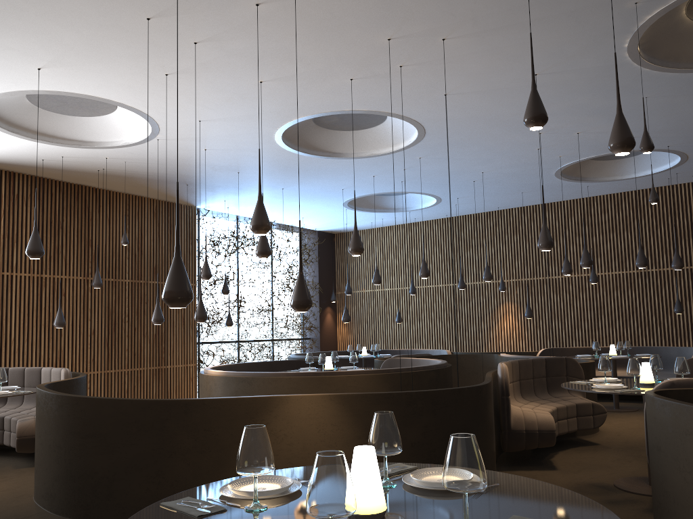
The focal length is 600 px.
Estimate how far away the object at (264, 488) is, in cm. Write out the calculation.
Endpoints: (219, 490), (301, 483)
Actual size ≈ 33.1 cm
Size in pixels = √((301 − 219)² + (490 − 483)²) = 82 px
Distance from the camera = focal length × actual size ÷ size in pixels = 600 × 33.1 ÷ 82 = 242.2 cm
